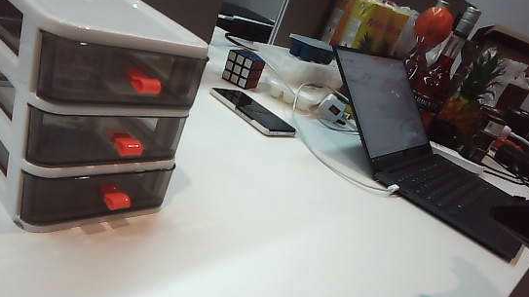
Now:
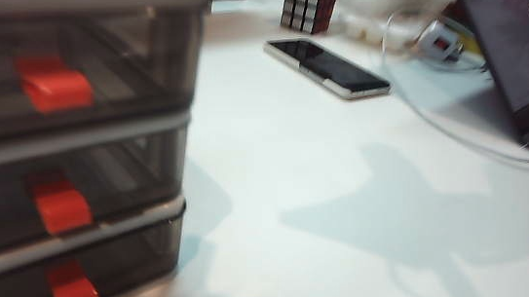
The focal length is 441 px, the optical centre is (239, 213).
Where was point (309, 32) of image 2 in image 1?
[242, 87]
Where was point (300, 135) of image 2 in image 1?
[234, 151]
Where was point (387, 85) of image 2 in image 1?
[293, 131]
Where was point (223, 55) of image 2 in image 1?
hidden
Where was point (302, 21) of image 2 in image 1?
[238, 78]
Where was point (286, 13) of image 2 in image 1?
[227, 70]
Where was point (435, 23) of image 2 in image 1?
[331, 95]
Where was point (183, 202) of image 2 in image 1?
[174, 163]
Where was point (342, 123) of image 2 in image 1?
[262, 149]
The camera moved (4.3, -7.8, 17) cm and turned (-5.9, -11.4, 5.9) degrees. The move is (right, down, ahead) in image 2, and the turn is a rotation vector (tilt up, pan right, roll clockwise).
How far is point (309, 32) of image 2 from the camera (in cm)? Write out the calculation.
Same point in image 1: (242, 87)
Lens distortion: small
Corrected for the turn = (242, 87) rotated by (5.9, 11.4, -5.9) degrees = (316, 29)
Disparity in x = 316 − 309 = 7 px, too small to triangulate
Depth by eye ≈ 66.5 cm
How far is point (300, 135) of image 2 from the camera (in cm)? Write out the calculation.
Same point in image 1: (234, 151)
Lens distortion: small
Corrected for the turn = (234, 151) rotated by (5.9, 11.4, -5.9) degrees = (314, 99)
Disparity in y = 99 − 135 = -36 px
Pixels from centre = 99 − 213 = -114 px
Depth = (focal length × move down − pixels from centre × move ahead) ÷ disparity = (441 × (-7.8) − (-114) × 17) ÷ (-36) = (-3439.8 − (-1938)) ÷ (-36) = -1501.8 ÷ (-36) = 41.7 cm
